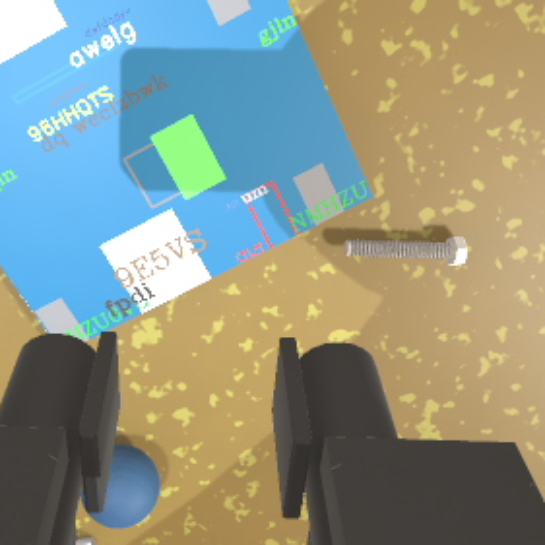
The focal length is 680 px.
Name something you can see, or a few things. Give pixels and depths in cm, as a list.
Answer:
- ball [128, 489]: 31.6 cm
- bolt [410, 249]: 31.9 cm

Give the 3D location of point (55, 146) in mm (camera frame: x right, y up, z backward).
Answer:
(-89, 52, -272)

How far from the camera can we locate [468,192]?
323 millimetres

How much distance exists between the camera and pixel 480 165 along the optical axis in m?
0.32

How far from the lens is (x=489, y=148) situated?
0.32 metres

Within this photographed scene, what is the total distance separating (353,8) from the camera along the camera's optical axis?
0.924 feet

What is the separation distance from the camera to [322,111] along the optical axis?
28.5 centimetres

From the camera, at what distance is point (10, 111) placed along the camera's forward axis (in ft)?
0.86

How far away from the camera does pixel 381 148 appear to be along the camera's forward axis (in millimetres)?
307

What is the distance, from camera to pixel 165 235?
0.29 meters

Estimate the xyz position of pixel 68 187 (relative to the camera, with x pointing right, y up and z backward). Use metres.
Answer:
(-0.086, 0.036, -0.279)
